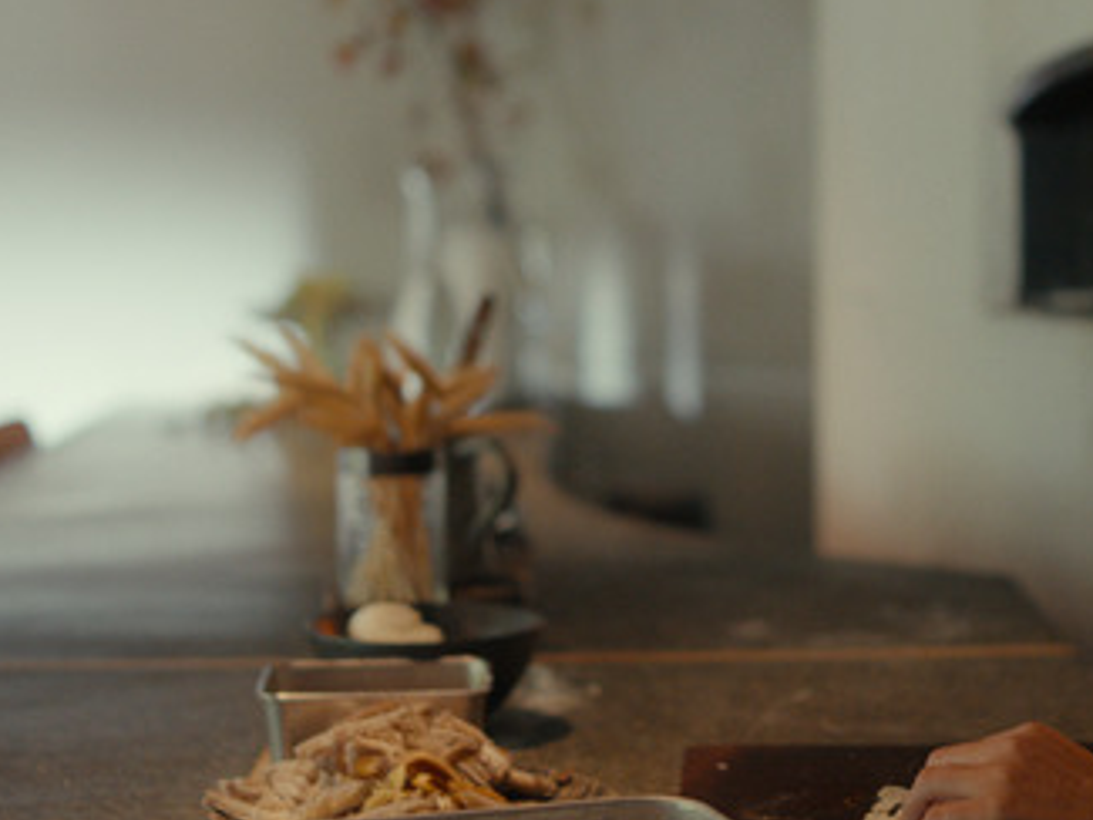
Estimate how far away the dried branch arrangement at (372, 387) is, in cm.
172.8
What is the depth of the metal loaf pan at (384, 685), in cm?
129.8
